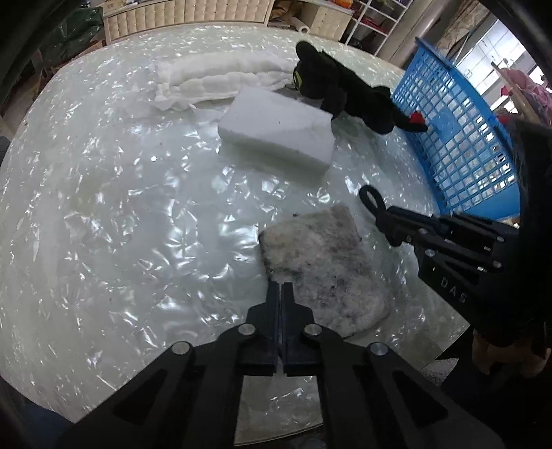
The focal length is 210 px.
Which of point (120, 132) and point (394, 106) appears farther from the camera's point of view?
point (394, 106)

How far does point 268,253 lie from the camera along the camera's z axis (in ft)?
0.425

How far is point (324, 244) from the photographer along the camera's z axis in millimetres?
139

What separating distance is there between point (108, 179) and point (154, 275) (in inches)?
3.58

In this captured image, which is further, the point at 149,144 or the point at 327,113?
the point at 327,113

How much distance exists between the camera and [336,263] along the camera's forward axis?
0.138 m

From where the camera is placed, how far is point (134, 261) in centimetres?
11.6

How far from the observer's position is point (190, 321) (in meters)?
0.115

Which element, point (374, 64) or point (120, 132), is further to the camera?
point (374, 64)

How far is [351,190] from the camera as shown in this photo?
17.4cm

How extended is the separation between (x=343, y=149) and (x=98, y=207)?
0.221 m

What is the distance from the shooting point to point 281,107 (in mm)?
153

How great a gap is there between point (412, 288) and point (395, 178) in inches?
4.51

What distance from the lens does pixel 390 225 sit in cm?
14.8

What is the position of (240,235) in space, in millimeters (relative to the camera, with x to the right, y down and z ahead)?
(-25, 2, 140)

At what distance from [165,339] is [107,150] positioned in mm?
162

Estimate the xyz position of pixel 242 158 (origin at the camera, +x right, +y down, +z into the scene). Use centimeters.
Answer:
(-2.8, -5.7, 15.8)
